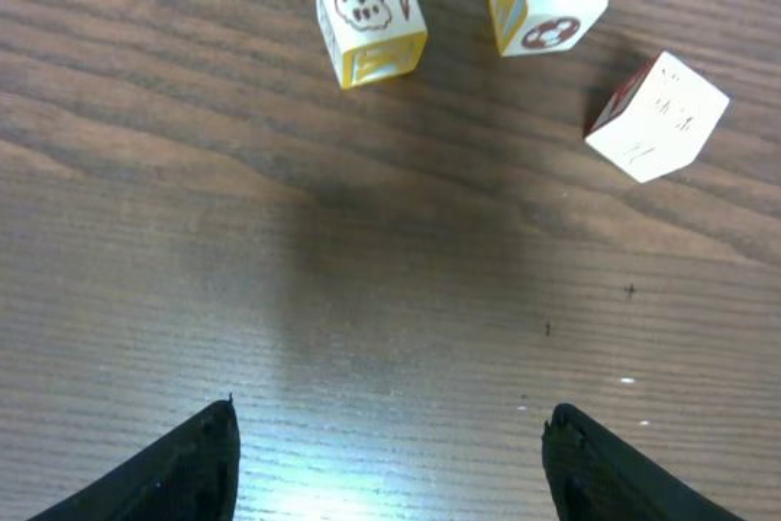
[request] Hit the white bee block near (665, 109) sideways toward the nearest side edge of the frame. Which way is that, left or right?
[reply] right
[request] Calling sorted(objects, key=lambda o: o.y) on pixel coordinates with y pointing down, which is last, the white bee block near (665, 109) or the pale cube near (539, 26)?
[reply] the white bee block
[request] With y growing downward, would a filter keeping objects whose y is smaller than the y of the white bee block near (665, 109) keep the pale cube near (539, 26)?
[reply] yes
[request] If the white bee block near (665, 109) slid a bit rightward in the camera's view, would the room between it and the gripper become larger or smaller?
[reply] larger
